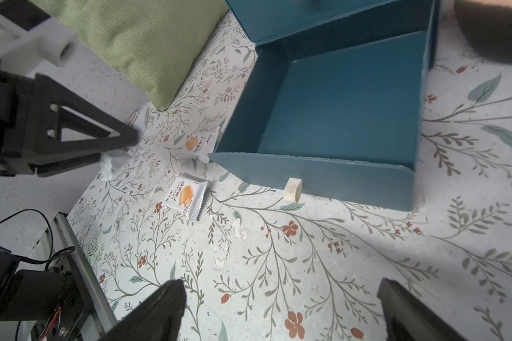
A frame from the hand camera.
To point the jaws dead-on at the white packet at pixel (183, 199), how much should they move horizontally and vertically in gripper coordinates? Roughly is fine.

left 0.14 meters, down 0.07 meters

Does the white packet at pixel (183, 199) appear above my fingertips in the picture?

yes

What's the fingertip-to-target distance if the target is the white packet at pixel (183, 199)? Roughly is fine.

0.24 meters

